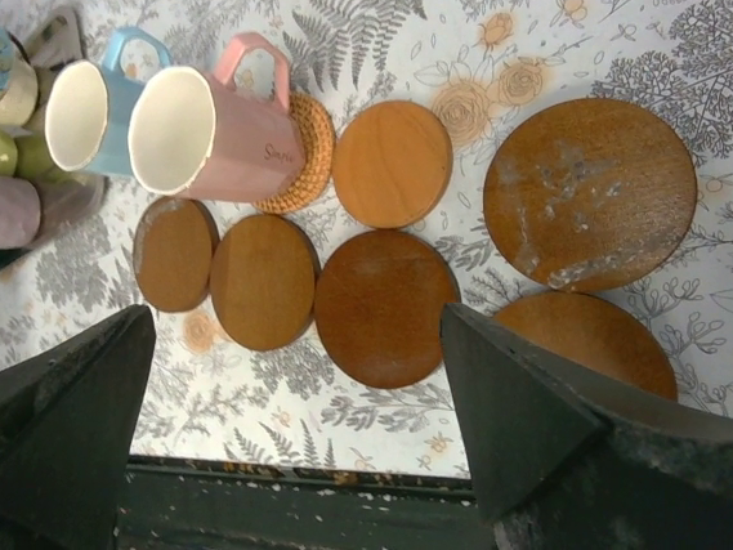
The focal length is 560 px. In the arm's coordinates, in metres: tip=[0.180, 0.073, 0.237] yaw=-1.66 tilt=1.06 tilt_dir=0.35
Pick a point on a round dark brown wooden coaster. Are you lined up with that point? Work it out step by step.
Round dark brown wooden coaster: pixel (387, 286)
Spot straight below the gripper: (533, 287)
Offset right in the image ≈ -0.092 m
Offset up in the image ≈ -0.001 m
Image right, in the arm's axes = (cos(yaw), sin(yaw)) = (cos(-1.66), sin(-1.66)) = (-0.089, -0.996)
Image up, in the arm's axes = (-sin(yaw), cos(yaw)) = (0.996, -0.089)
Move = offset right * image right + offset up * image up = -0.092 * (-0.089, -0.996) + (-0.001) * (0.996, -0.089) = (0.007, 0.092) m
Target = tip + move = (0.180, 0.073) + (0.007, 0.092) = (0.187, 0.165) m
Length of the move = sqrt(0.007^2 + 0.092^2) = 0.092 m
Lined up (within 0.02 m)? 0.092 >= 0.02, so no
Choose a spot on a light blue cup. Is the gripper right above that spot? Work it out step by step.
Light blue cup: pixel (94, 92)
Spot straight below the gripper: (533, 287)
Offset right in the image ≈ -0.287 m
Offset up in the image ≈ 0.146 m
Image right, in the arm's axes = (cos(yaw), sin(yaw)) = (cos(-1.66), sin(-1.66)) = (-0.089, -0.996)
Image up, in the arm's axes = (-sin(yaw), cos(yaw)) = (0.996, -0.089)
Move = offset right * image right + offset up * image up = -0.287 * (-0.089, -0.996) + 0.146 * (0.996, -0.089) = (0.171, 0.273) m
Target = tip + move = (0.180, 0.073) + (0.171, 0.273) = (0.351, 0.346) m
Length of the move = sqrt(0.171^2 + 0.273^2) = 0.322 m
Lined up (within 0.02 m)? 0.322 >= 0.02, so no
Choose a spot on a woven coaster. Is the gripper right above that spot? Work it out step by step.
Woven coaster: pixel (311, 115)
Spot straight below the gripper: (533, 287)
Offset right in the image ≈ -0.160 m
Offset up in the image ≈ 0.129 m
Image right, in the arm's axes = (cos(yaw), sin(yaw)) = (cos(-1.66), sin(-1.66)) = (-0.089, -0.996)
Image up, in the arm's axes = (-sin(yaw), cos(yaw)) = (0.996, -0.089)
Move = offset right * image right + offset up * image up = -0.160 * (-0.089, -0.996) + 0.129 * (0.996, -0.089) = (0.143, 0.148) m
Target = tip + move = (0.180, 0.073) + (0.143, 0.148) = (0.323, 0.221) m
Length of the move = sqrt(0.143^2 + 0.148^2) = 0.206 m
Lined up (within 0.02 m)? 0.206 >= 0.02, so no
